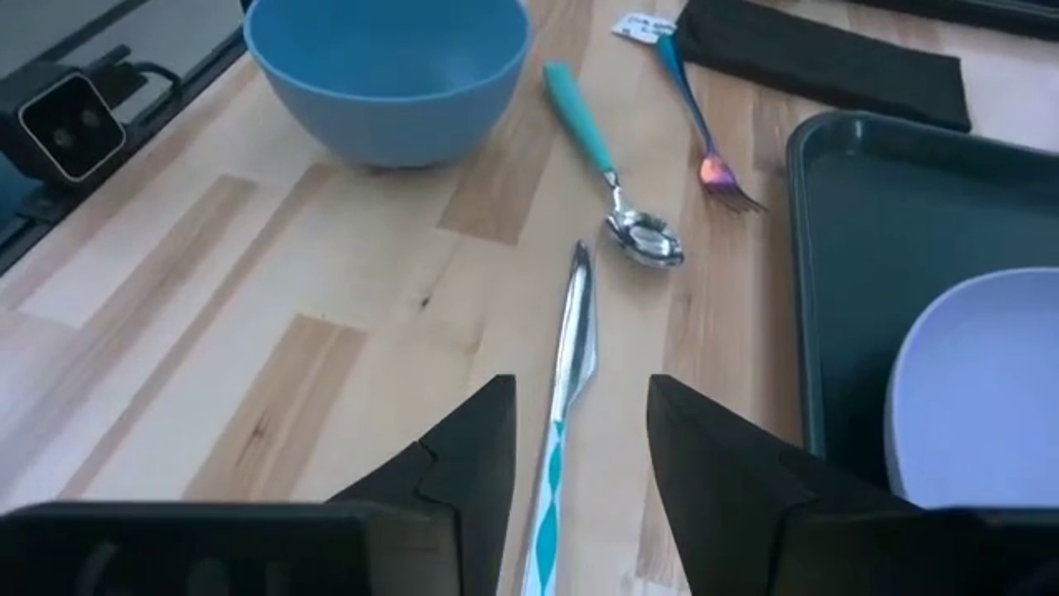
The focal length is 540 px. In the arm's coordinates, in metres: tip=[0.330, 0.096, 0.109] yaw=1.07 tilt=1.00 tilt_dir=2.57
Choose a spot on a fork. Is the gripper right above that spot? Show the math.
Fork: at (695, 103)
Where the gripper would land: (524, 534)
Gap right in the image ≈ 0.116 m
Gap up in the image ≈ 0.282 m
Image right, in the arm's axes = (cos(yaw), sin(yaw)) = (cos(1.07), sin(1.07)) = (0.480, 0.877)
Image up, in the arm's axes = (-sin(yaw), cos(yaw)) = (-0.877, 0.480)
Move = gap right · image right + gap up · image up = 0.116 · (0.480, 0.877) + 0.282 · (-0.877, 0.480) = (-0.192, 0.237) m
New position = tip + move = (0.330, 0.096) + (-0.192, 0.237) = (0.138, 0.333) m
Distance to move = √((-0.192)² + 0.237²) = 0.305 m
Lined up (within 0.02 m)? 0.305 ≥ 0.02, so no
